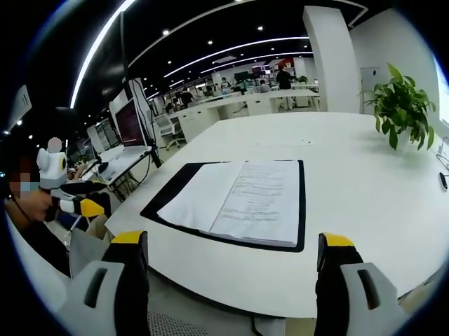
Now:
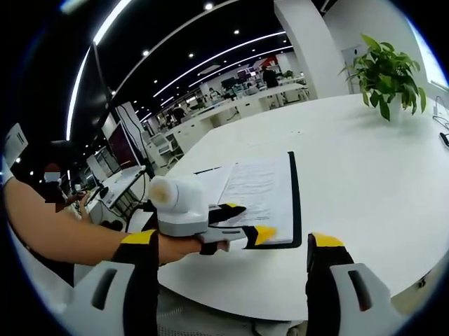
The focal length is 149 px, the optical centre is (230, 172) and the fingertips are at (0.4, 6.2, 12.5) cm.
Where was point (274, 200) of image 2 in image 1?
[282, 204]
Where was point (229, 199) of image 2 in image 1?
[237, 196]
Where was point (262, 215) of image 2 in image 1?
[269, 216]
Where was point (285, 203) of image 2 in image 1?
[292, 208]
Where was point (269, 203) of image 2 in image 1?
[278, 206]
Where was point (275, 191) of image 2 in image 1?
[284, 196]
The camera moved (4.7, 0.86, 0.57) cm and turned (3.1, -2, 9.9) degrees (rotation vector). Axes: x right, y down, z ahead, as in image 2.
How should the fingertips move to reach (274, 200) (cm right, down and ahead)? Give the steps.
Same point in image 1: (282, 204)
Lens distortion: too large to triangulate
Estimated depth ≈ 30.0 cm
Right of the camera ≈ 9.4 cm
Down from the camera ≈ 6.0 cm
Offset = (right, down, depth) - fingertips = (9.4, 6.0, 30.0) - (0.4, 6.2, 12.5) = (9.0, -0.2, 17.5) cm
Would the fingertips close on that exact spot? no
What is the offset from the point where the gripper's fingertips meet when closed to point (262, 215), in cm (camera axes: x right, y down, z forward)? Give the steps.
Same point in image 1: (269, 216)
Lens distortion: too large to triangulate
Estimated depth ≈ 28.2 cm
Right of the camera ≈ 6.3 cm
Down from the camera ≈ 8.6 cm
Offset = (right, down, depth) - fingertips = (6.3, 8.6, 28.2) - (0.4, 6.2, 12.5) = (5.9, 2.4, 15.7) cm
Would the fingertips close on that exact spot? no
